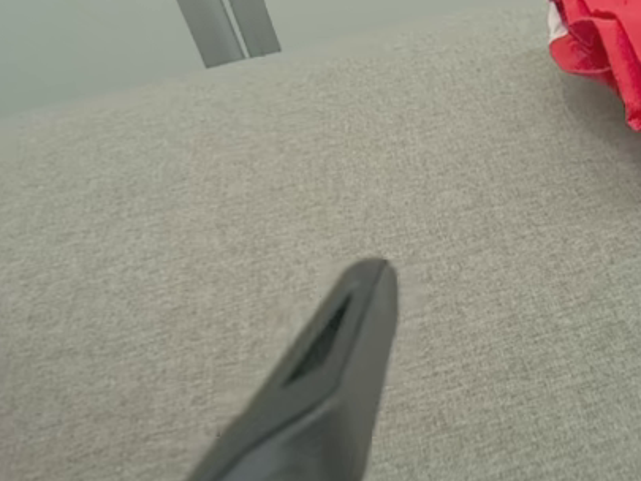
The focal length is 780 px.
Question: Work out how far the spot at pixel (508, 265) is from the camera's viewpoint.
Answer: It's 25.1 centimetres away.

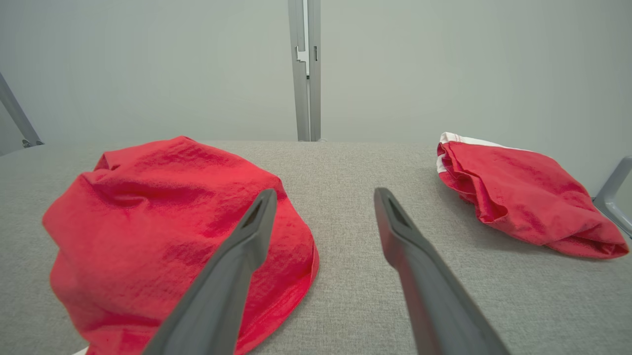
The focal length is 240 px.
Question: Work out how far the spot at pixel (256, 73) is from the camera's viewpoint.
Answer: It's 66.9 centimetres away.

